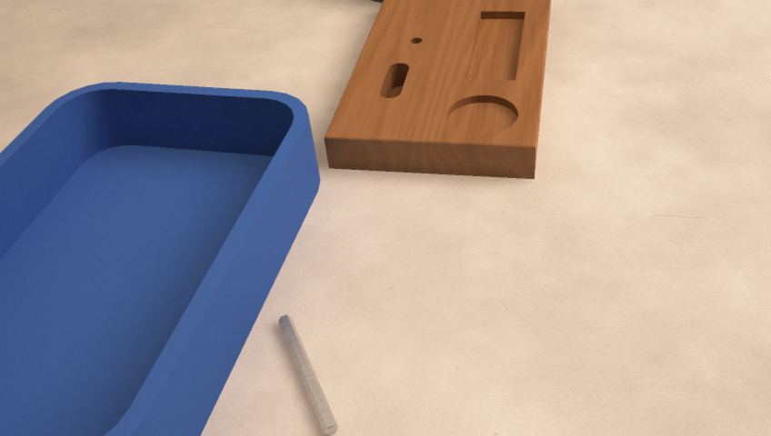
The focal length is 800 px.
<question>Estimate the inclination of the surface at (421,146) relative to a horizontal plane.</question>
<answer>88 deg</answer>
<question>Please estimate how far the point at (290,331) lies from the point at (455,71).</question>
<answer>15.8 cm</answer>
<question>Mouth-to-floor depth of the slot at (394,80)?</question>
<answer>1.3 cm</answer>
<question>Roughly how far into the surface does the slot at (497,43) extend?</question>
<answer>0.4 cm</answer>
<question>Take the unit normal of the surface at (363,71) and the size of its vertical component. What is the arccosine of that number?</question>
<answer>0 deg</answer>
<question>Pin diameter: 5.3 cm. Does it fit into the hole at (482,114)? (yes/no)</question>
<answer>No</answer>
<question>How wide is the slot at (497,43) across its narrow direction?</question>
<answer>2.3 cm</answer>
